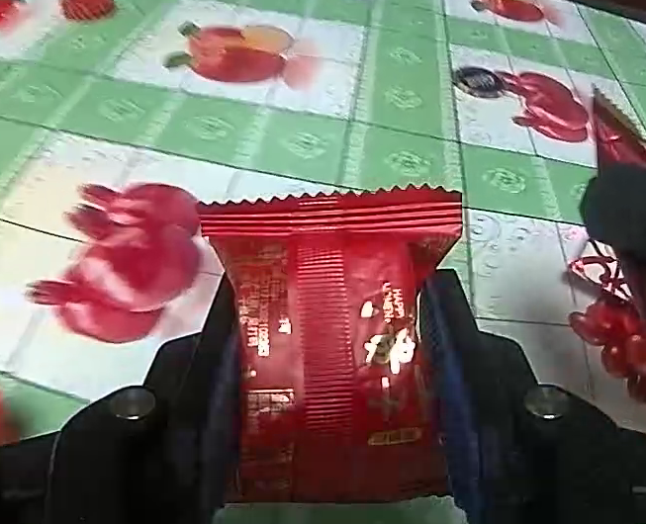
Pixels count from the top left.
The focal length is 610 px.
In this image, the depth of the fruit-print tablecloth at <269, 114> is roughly 31.7 cm.
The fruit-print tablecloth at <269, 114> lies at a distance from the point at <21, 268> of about 15.8 cm.
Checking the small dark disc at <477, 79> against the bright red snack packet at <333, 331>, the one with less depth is the bright red snack packet.
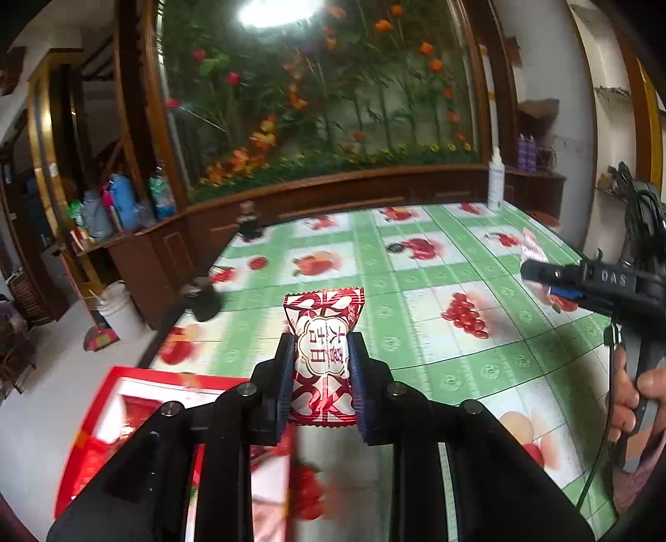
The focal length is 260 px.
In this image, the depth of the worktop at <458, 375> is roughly 23.0 cm.
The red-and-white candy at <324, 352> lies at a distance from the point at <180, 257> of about 153.1 cm.
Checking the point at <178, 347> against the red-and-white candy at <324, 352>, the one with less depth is the red-and-white candy at <324, 352>.
